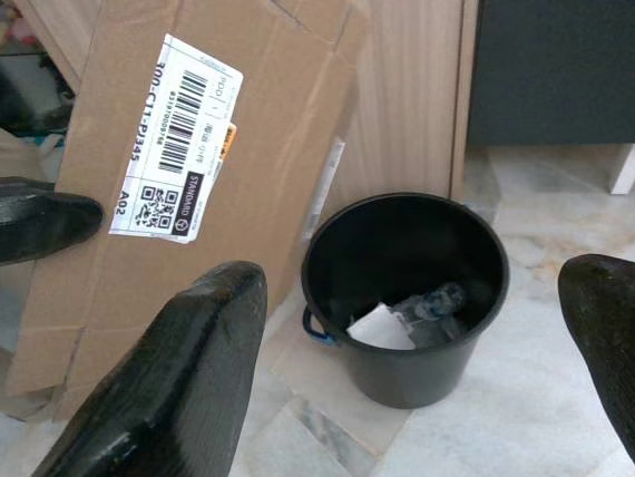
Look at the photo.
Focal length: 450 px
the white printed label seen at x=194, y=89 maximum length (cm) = 9
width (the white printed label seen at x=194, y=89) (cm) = 4
